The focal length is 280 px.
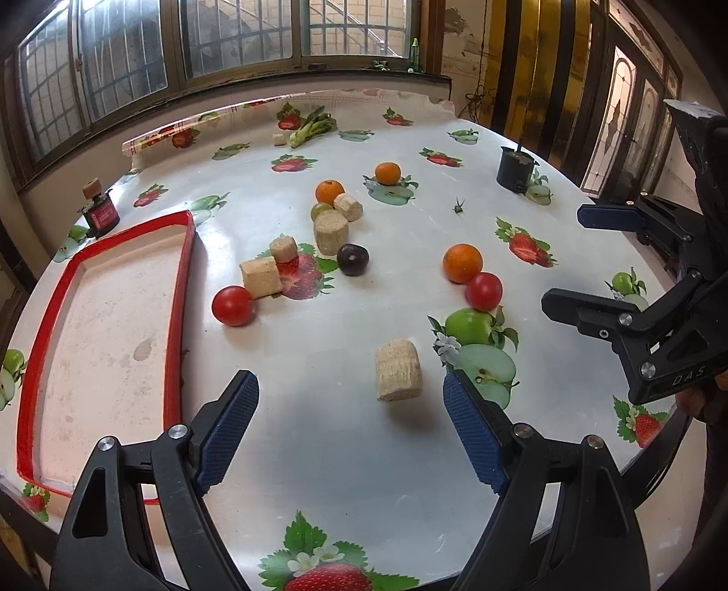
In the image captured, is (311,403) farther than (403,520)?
Yes

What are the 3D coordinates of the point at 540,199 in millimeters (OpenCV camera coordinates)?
(319, -165, 368)

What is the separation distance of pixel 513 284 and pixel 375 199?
0.638 feet

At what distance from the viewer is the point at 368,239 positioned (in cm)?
28.3

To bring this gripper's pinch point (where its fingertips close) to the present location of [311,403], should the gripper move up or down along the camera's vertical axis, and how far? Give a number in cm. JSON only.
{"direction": "down", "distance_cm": 3.4}

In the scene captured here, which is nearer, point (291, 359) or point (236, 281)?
point (291, 359)

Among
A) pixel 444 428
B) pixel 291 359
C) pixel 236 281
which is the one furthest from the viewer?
pixel 236 281

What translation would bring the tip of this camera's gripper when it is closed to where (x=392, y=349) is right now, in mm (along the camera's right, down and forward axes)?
(28, -2, 44)

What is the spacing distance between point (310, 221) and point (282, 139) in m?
0.305

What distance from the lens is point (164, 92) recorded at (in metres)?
0.917

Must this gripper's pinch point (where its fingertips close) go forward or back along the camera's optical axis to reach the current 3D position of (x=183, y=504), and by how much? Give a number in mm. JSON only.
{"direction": "back", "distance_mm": 87}

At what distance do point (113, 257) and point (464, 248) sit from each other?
1.378 feet

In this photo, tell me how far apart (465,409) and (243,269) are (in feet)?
0.628

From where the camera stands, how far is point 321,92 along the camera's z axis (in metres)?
0.539

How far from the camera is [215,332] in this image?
0.682ft

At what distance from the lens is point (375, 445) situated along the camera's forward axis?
15.5cm

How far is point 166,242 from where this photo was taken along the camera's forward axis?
0.287m

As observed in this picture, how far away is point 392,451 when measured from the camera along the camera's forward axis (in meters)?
0.152

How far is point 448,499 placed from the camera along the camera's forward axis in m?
0.129

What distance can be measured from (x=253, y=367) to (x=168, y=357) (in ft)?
0.206

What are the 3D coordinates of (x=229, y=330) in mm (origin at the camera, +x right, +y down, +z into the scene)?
(-96, 26, 210)

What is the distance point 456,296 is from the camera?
0.767 ft

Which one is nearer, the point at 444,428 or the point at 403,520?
the point at 403,520

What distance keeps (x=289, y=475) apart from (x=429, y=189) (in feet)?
1.221

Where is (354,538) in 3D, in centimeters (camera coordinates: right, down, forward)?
(0.3, 13.6, 11.5)

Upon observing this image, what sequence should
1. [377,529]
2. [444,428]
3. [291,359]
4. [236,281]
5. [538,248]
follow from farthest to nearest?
[538,248] → [236,281] → [291,359] → [444,428] → [377,529]

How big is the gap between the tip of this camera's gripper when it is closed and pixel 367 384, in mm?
58
